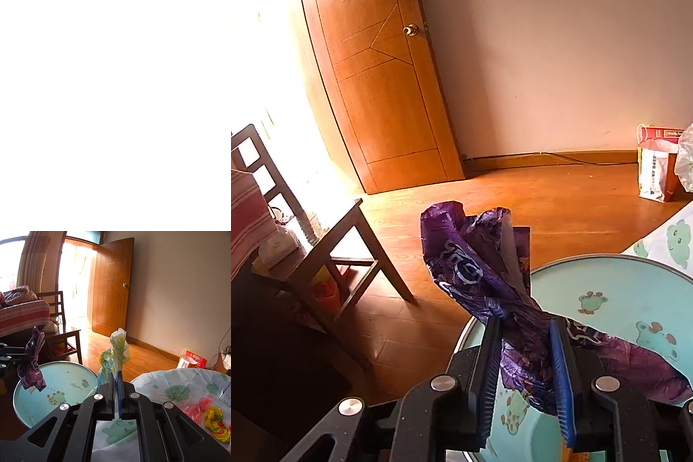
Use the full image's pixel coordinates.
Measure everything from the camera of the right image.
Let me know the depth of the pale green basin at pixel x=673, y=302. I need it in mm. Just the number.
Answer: 219
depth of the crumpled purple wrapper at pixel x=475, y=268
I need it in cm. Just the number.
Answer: 13.7
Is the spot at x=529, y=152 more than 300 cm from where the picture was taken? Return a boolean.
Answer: False
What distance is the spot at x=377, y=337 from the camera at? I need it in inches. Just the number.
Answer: 42.9
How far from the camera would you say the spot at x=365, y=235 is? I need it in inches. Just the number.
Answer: 39.6
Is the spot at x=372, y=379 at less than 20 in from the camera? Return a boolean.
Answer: False
